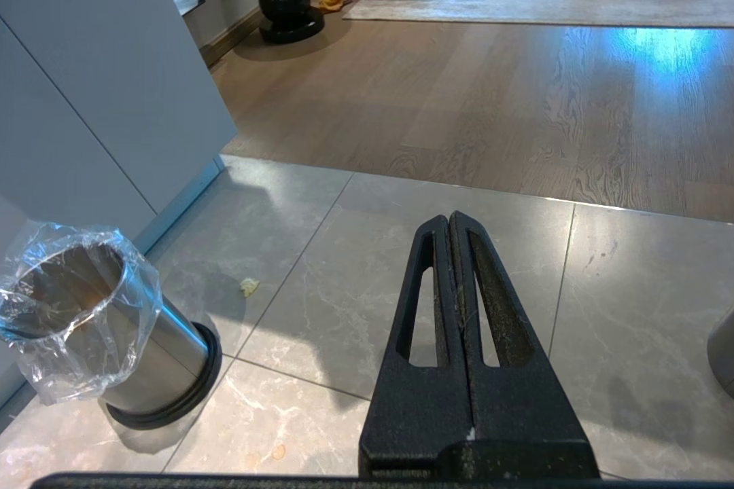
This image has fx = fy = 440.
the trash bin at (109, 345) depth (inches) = 24.9
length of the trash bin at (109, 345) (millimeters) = 388
